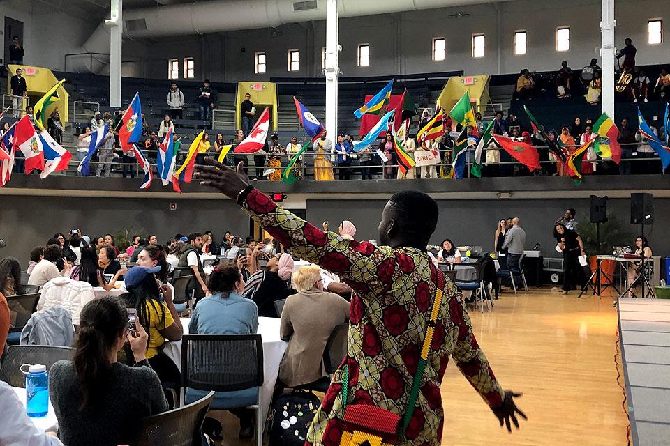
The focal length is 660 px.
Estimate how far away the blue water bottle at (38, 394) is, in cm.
296.7
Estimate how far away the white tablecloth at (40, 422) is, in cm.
287.3
